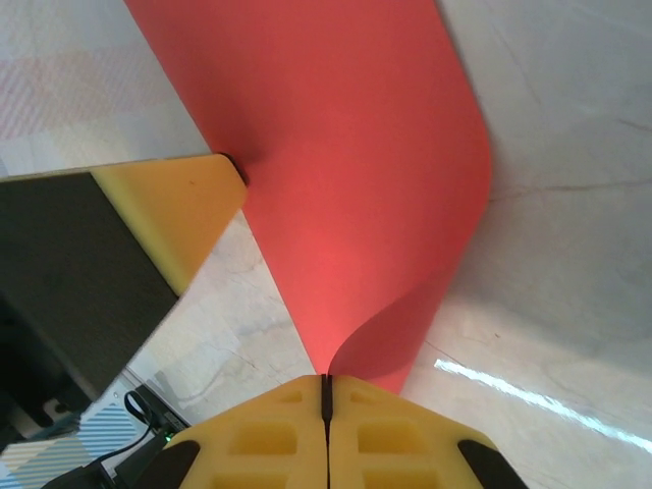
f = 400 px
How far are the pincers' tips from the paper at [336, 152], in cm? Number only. 6.1
